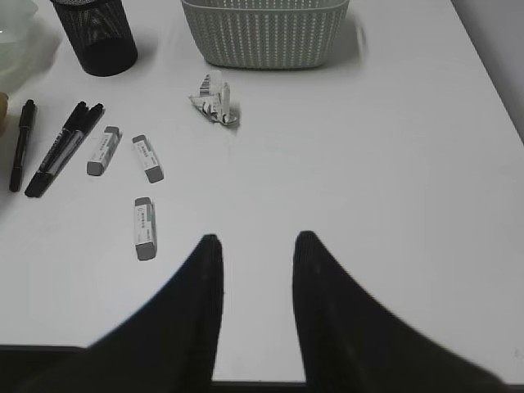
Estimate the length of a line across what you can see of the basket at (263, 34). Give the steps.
Physical size ≈ 17.1 cm
Edges: (191, 34), (336, 34)
Apparent size = 336 − 191 = 145 px
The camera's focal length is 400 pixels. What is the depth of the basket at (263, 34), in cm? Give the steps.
Distance = focal length × physical size ÷ apparent size = 400 × 17.1 ÷ 145 = 47.2 cm
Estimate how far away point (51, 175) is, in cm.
41.0
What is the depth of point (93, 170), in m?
0.414
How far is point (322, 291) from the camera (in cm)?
8.6
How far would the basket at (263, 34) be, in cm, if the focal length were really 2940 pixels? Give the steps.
Distance = focal length × physical size ÷ apparent size = 2940 × 17.1 ÷ 145 = 346.7 cm
